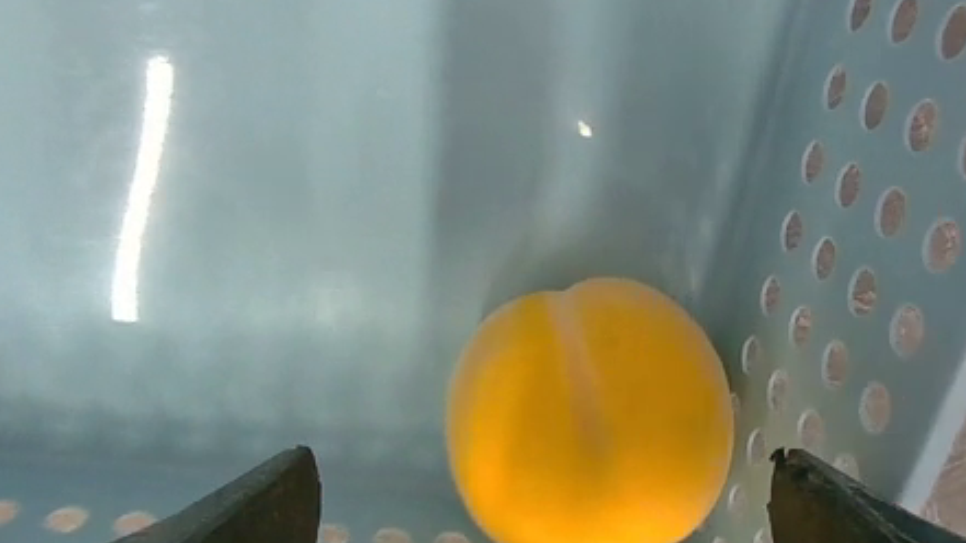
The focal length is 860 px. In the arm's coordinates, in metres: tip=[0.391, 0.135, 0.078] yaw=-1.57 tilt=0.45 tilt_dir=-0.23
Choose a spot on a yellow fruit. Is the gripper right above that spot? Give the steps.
Yellow fruit: at (590, 421)
Spot straight below the gripper: (535, 430)
Gap right in the image ≈ 0.010 m
Gap up in the image ≈ 0.002 m
Image right, in the arm's axes = (cos(yaw), sin(yaw)) = (cos(-1.57), sin(-1.57)) = (0.001, -1.000)
Image up, in the arm's axes = (-sin(yaw), cos(yaw)) = (1.000, 0.001)
Move = gap right × image right + gap up × image up = 0.010 × (0.001, -1.000) + 0.002 × (1.000, 0.001) = (0.002, -0.010) m
New position = tip + move = (0.391, 0.135) + (0.002, -0.010) = (0.393, 0.125) m
Length of the move = √(0.002² + (-0.010)²) = 0.010 m
Lined up (within 0.02 m)? 0.010 < 0.02, so yes
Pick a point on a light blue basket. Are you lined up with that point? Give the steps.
Light blue basket: at (947, 274)
Spot straight below the gripper: (535, 430)
Gap right in the image ≈ 0.064 m
Gap up in the image ≈ 0.034 m
Image right, in the arm's axes = (cos(yaw), sin(yaw)) = (cos(-1.57), sin(-1.57)) = (0.001, -1.000)
Image up, in the arm's axes = (-sin(yaw), cos(yaw)) = (1.000, 0.001)
Move = gap right × image right + gap up × image up = 0.064 × (0.001, -1.000) + 0.034 × (1.000, 0.001) = (0.034, -0.064) m
New position = tip + move = (0.391, 0.135) + (0.034, -0.064) = (0.425, 0.071) m
Length of the move = √(0.034² + (-0.064)²) = 0.072 m
Lined up (within 0.02 m)? 0.072 ≥ 0.02, so no
